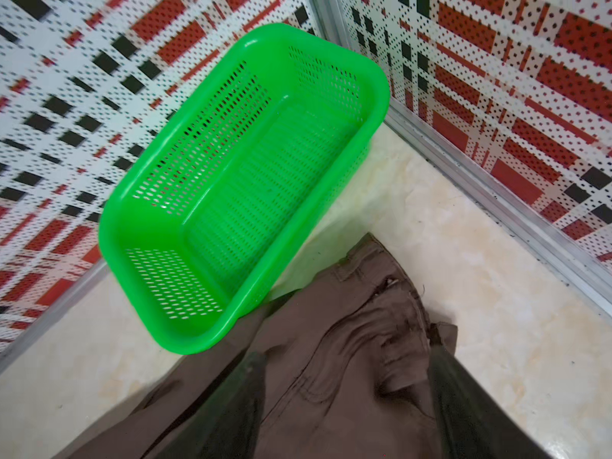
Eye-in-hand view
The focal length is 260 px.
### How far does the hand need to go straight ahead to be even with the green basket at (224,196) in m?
0.340

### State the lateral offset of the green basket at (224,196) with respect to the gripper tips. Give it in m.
left by 0.203

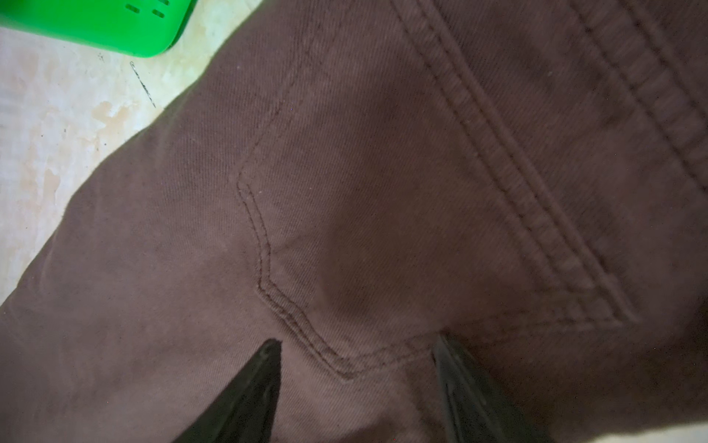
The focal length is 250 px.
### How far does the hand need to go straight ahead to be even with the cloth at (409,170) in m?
0.034

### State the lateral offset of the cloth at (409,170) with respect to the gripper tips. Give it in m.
right by 0.021

